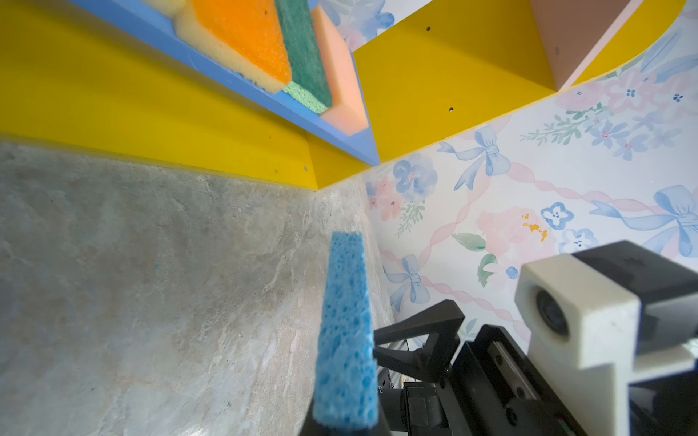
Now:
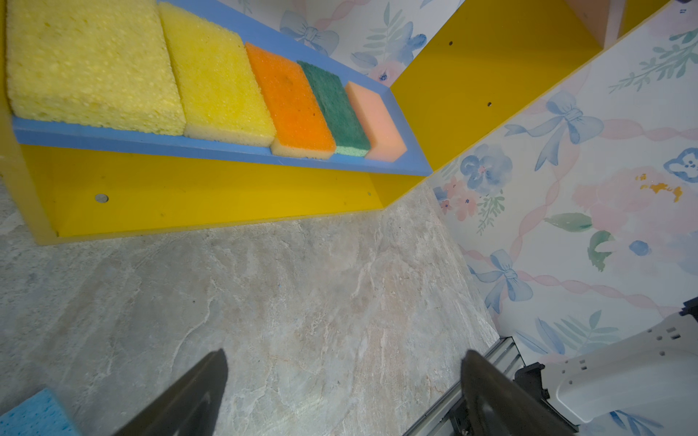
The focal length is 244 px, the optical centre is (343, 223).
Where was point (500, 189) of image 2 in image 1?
[423, 199]
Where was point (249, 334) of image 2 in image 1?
[80, 344]
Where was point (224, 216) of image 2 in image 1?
[60, 132]
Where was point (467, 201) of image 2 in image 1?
[392, 203]
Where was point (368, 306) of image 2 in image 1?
[283, 302]
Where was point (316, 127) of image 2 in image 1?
[266, 34]
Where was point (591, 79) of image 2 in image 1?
[510, 124]
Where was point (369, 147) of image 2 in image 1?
[330, 103]
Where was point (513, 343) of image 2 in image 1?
[405, 341]
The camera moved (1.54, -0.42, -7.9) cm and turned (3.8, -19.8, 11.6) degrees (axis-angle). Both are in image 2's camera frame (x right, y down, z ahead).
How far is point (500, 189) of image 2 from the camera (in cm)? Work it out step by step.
In image 1: (423, 199)
Lens distortion: small
With the camera's turn undone = (423, 199) rotated by (-3.8, 19.8, -11.6) degrees = (525, 184)
Disparity in x = 525 − 500 = 25 px
Pixels from centre = 525 − 343 = 182 px
Depth = (focal length × move right − pixels from centre × move ahead) / disparity = (244 × 1.54 − 182 × (-7.9)) / 25 = (375.76 − (-1437.8)) / 25 = 1813.56 / 25 = 72.5 cm
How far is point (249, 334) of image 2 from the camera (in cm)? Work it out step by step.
In image 1: (80, 344)
Lens distortion: small, but non-square pixels can throw off triangulation
Depth by eye ≈ 28.6 cm
